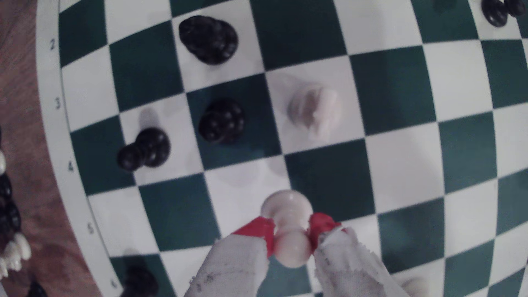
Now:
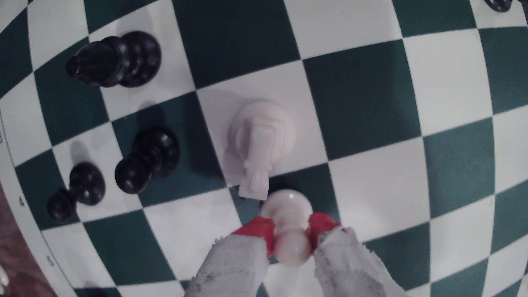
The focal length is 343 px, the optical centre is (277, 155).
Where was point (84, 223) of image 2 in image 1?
[140, 187]
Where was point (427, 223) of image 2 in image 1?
[442, 198]
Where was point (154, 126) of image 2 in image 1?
[226, 98]
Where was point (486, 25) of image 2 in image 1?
[486, 37]
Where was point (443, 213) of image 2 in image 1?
[455, 190]
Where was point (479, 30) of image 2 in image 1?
[481, 41]
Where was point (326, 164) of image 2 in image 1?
[363, 139]
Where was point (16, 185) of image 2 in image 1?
[68, 150]
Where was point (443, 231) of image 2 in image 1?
[456, 207]
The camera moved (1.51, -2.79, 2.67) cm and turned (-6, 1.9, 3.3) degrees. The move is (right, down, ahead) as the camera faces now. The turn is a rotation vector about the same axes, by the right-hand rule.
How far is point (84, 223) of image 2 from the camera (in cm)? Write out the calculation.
Match in image 1: (140, 187)
Lens distortion: too large to triangulate
Depth by eye ≈ 12.9 cm
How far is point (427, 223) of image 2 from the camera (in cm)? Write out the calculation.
Match in image 1: (442, 198)
Lens distortion: too large to triangulate
Depth by eye ≈ 12.8 cm
